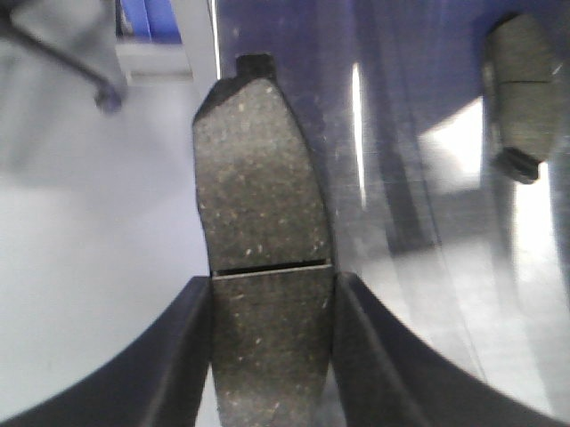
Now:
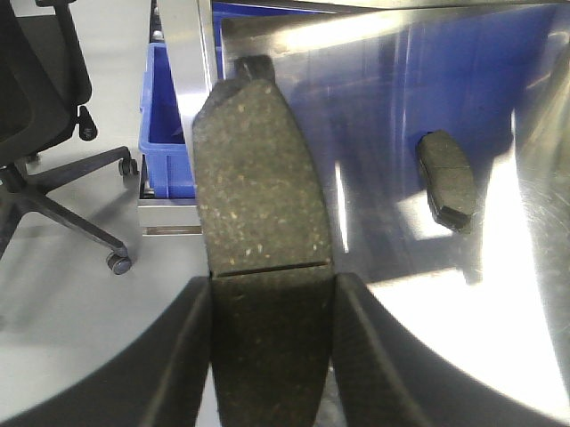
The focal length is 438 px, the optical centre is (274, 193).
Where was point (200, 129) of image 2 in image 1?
moved
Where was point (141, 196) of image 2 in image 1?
[117, 30]
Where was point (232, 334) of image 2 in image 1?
moved
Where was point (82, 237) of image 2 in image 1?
[63, 70]
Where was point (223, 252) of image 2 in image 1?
moved
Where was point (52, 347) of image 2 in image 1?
[51, 188]
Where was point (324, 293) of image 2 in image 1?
moved
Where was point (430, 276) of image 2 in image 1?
[468, 246]
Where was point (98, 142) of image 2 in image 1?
out of view
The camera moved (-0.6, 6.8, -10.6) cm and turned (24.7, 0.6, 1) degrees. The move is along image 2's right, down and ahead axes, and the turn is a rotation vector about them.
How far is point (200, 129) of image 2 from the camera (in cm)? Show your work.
Same point in image 1: it moved, so can't triangulate
Depth ~ 12.5 cm
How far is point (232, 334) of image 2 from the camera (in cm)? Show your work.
Same point in image 1: it moved, so can't triangulate
Depth ~ 12.7 cm
